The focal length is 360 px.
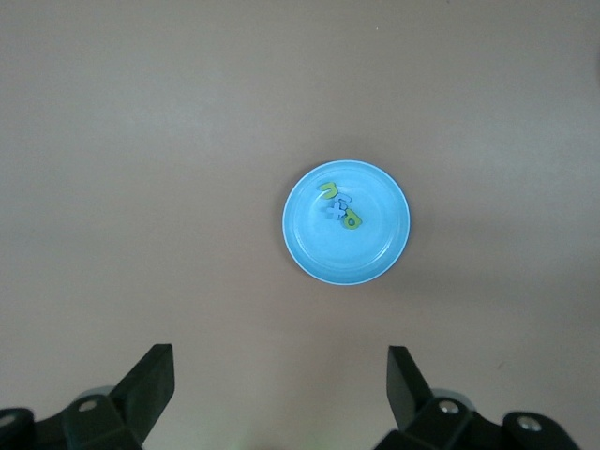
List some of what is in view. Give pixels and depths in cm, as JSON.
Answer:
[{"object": "blue plate", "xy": [379, 258], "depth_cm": 59.2}]

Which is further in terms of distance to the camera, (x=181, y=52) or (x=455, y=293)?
(x=455, y=293)

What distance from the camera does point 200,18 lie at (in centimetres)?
54.6

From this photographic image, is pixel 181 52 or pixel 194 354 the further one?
pixel 194 354

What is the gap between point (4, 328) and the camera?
640mm

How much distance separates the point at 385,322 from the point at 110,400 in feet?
1.857

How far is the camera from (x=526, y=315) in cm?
62.1

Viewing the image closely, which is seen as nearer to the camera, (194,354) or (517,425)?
(517,425)

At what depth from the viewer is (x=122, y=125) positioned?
22.69 inches

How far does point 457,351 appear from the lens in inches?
24.95

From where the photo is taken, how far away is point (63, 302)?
63.0 cm

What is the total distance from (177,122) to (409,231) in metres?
0.403

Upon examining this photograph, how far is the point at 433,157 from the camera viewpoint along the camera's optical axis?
0.577 metres

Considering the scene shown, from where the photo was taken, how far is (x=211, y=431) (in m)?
0.673

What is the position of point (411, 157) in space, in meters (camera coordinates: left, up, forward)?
(-0.172, 0.113, 0.577)

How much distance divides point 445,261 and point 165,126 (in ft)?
1.664

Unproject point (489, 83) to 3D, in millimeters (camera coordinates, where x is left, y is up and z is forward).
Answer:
(-288, 224, 555)

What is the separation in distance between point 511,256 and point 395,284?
19.9 centimetres
